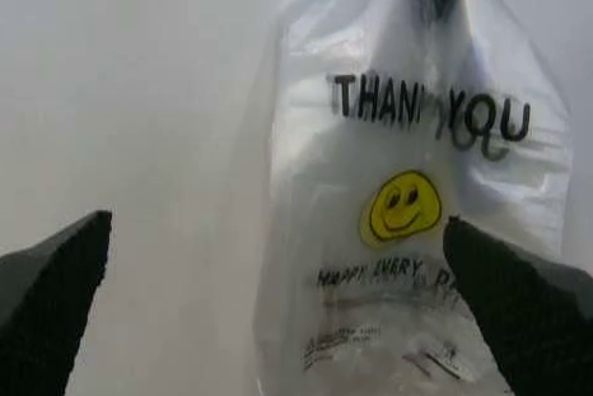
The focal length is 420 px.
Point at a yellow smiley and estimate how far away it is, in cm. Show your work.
Pixel: (401, 205)
Endpoints: (387, 181), (408, 237)
Apparent span = sqrt((408 - 387)^2 + (237 - 181)^2) = 60 px
Physical span ≈ 6.4 cm
Distance = focal length * physical span / apparent span = 420 * 6.4 / 60 = 44.8 cm
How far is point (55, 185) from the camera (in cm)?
43.0
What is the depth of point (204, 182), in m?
0.447
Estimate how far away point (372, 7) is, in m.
0.379
